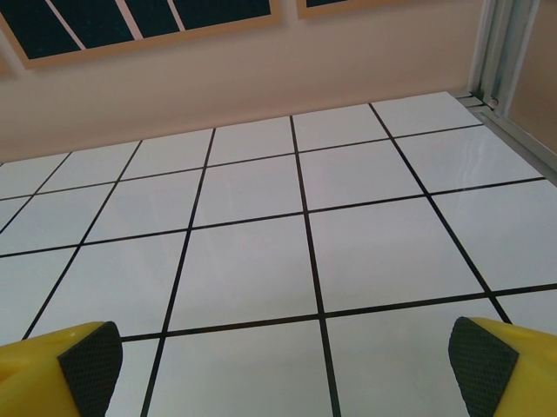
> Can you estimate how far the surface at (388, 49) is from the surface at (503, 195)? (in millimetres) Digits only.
259
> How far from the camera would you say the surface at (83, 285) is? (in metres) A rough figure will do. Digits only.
0.26
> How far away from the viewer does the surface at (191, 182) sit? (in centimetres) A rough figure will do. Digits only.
35
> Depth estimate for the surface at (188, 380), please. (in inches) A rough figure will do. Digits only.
7
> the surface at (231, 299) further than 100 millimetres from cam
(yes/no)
yes
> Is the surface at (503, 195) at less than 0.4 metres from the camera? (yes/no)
yes
